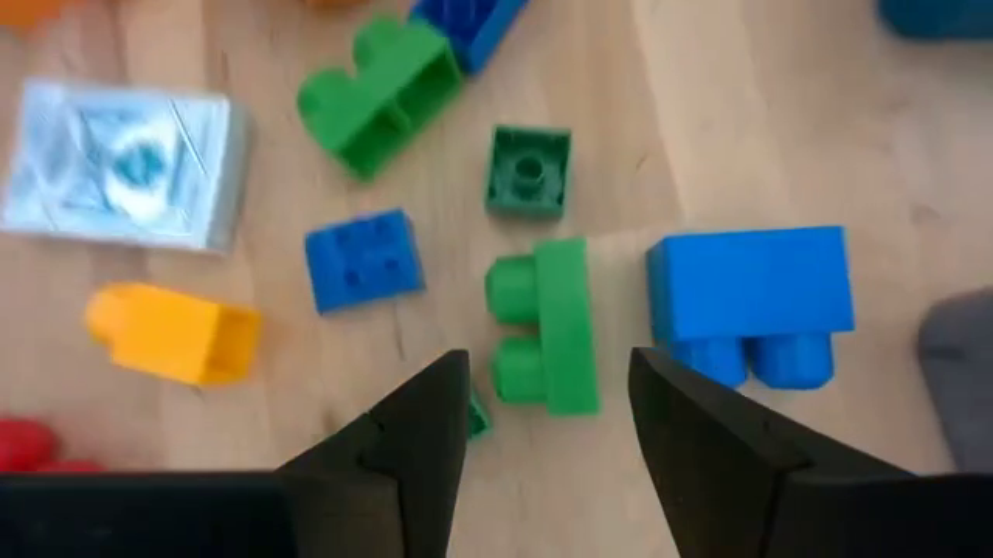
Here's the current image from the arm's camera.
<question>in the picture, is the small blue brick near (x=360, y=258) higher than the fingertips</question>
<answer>yes</answer>
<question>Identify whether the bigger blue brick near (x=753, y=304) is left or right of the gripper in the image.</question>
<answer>right</answer>
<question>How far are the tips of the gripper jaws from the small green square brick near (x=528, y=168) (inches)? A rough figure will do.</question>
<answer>4 in</answer>
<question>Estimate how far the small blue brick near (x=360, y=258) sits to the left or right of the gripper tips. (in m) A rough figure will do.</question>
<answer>left by 0.06 m</answer>
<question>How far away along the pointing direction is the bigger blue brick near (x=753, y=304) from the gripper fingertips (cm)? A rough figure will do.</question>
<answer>6 cm</answer>
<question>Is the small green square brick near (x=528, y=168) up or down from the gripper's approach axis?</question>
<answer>up</answer>
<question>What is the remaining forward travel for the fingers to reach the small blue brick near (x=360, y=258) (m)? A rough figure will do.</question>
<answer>0.09 m</answer>
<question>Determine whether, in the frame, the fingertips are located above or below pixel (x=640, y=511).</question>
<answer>above</answer>
